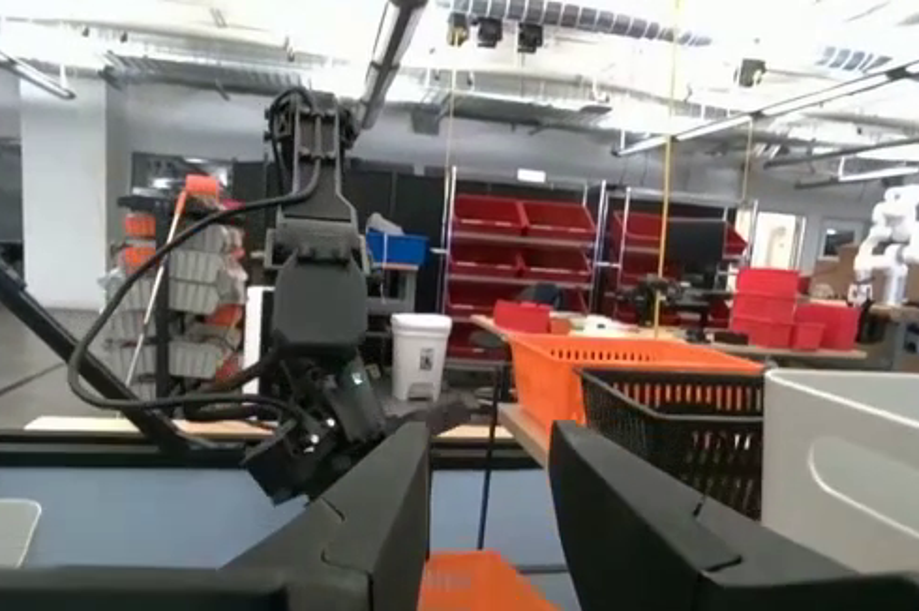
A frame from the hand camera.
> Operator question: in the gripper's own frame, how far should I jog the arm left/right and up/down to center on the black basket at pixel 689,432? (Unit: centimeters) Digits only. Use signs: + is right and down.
[+11, +8]
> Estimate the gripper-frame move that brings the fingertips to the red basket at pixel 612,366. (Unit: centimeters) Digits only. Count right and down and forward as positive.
[+10, +9, +25]
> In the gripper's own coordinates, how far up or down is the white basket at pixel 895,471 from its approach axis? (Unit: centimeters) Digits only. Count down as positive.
+4
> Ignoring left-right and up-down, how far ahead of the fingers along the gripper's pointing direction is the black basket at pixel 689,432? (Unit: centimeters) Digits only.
14
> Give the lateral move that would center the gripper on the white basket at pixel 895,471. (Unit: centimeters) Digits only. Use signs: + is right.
+12
